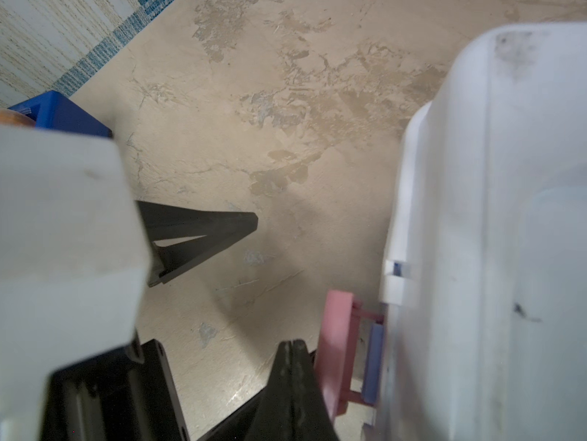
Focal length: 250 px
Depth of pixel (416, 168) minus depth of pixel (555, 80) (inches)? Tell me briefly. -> Just about 1.8 inches.
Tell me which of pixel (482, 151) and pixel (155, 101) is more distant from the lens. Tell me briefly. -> Pixel (155, 101) is deeper.
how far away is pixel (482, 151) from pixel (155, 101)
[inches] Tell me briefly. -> Roughly 13.5 inches in a straight line.
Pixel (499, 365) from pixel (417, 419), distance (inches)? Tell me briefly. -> 1.1 inches
